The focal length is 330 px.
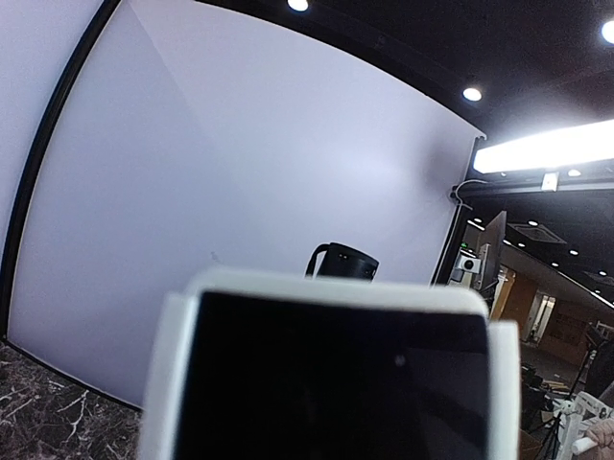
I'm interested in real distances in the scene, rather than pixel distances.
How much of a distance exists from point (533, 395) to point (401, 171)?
12.250ft

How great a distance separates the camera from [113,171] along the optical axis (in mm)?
641

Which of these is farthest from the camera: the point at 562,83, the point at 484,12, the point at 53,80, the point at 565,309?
the point at 565,309

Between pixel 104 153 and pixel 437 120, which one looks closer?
pixel 104 153

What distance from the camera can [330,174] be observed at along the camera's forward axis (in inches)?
28.01

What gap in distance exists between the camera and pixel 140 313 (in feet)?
2.180

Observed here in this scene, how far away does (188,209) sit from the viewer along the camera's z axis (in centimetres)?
67.1

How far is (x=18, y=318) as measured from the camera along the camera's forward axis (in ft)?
2.012

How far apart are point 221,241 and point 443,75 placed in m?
2.646

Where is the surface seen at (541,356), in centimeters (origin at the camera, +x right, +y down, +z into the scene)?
(440.1, 226.5, 454.6)

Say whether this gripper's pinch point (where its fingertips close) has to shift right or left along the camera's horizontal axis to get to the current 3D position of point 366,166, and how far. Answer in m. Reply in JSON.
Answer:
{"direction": "right", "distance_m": 0.148}

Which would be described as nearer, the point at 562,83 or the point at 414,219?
the point at 414,219

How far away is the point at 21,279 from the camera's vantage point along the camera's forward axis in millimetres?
614

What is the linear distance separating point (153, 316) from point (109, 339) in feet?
0.439

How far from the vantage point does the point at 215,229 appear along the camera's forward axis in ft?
2.237

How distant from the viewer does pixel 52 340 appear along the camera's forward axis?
2.068ft

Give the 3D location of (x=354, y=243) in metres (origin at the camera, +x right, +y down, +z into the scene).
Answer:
(0.124, 0.028, 0.728)

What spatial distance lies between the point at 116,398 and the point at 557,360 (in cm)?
640.7

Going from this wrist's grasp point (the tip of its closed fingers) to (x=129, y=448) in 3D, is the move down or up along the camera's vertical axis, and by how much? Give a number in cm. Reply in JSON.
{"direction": "down", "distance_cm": 35.9}

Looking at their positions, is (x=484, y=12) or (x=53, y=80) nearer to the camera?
(x=53, y=80)

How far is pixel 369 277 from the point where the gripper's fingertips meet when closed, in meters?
0.258

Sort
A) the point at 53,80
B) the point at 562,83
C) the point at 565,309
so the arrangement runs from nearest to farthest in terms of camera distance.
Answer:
the point at 53,80 < the point at 562,83 < the point at 565,309

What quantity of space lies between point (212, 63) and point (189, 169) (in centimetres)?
24.7

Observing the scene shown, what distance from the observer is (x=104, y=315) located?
651mm

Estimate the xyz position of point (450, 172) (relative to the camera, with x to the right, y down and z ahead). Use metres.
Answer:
(0.379, -0.146, 0.756)

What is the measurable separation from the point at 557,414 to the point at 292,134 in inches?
148.67

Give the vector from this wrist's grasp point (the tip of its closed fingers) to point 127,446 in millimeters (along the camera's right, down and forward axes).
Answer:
(-331, 357, 384)
